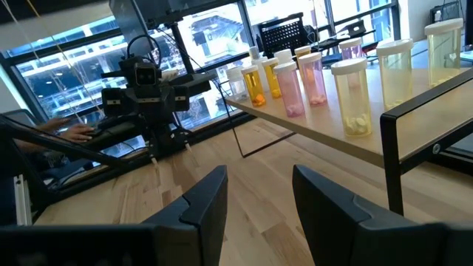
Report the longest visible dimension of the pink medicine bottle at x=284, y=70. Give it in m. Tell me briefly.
Tip to tip, the pink medicine bottle at x=284, y=70 measures about 0.065 m.
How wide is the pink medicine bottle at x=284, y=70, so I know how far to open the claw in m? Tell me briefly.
In reality, the pink medicine bottle at x=284, y=70 is 0.022 m wide.
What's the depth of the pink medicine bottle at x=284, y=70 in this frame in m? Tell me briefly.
Looking through the camera, the pink medicine bottle at x=284, y=70 is about 0.274 m away.
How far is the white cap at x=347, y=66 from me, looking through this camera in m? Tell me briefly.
The distance between the lens and the white cap at x=347, y=66 is 0.188 m.
